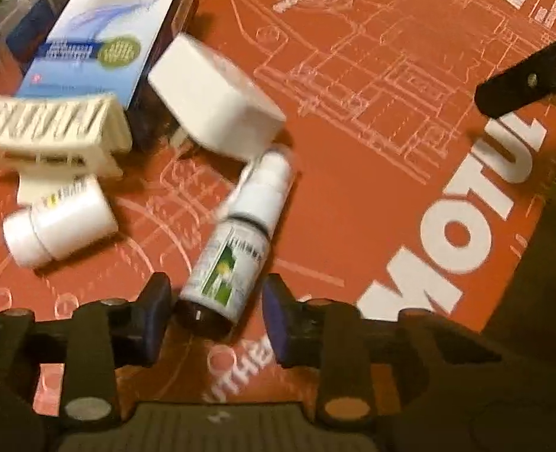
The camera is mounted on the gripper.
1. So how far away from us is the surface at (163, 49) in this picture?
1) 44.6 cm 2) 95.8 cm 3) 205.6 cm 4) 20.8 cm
4) 20.8 cm
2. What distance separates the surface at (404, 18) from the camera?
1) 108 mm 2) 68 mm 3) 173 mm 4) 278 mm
4) 278 mm
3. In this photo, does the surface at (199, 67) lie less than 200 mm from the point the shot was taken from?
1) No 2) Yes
2) Yes
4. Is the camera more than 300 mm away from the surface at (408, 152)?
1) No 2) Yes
1) No
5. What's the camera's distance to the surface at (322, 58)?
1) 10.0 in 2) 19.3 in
1) 10.0 in
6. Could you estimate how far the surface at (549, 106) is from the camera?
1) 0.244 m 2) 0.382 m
1) 0.244 m
